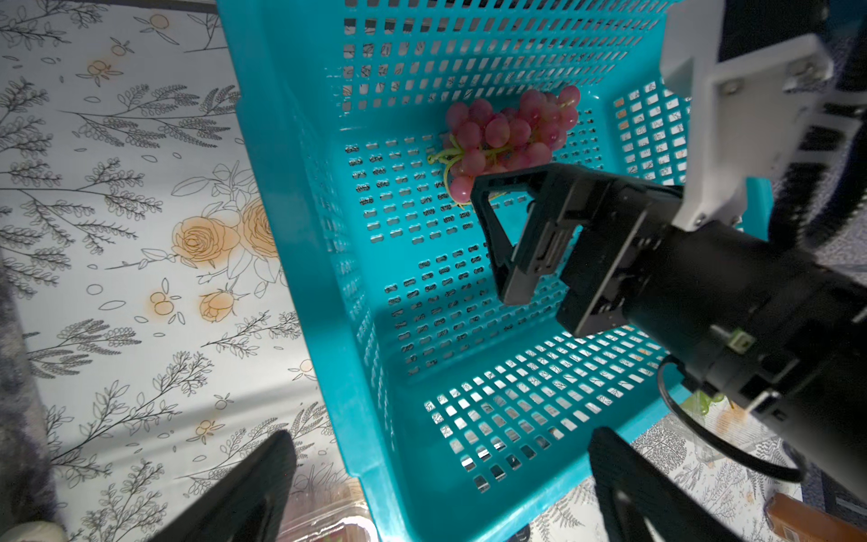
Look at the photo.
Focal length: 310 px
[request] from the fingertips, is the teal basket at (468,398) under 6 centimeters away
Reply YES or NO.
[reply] NO
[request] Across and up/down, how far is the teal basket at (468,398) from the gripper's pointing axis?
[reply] 2.2 centimeters to the right, 8.7 centimeters down
